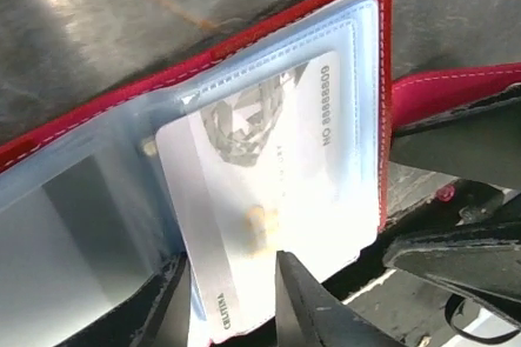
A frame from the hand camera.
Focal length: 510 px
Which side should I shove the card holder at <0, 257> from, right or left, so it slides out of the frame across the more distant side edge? left
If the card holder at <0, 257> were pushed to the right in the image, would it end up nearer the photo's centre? yes
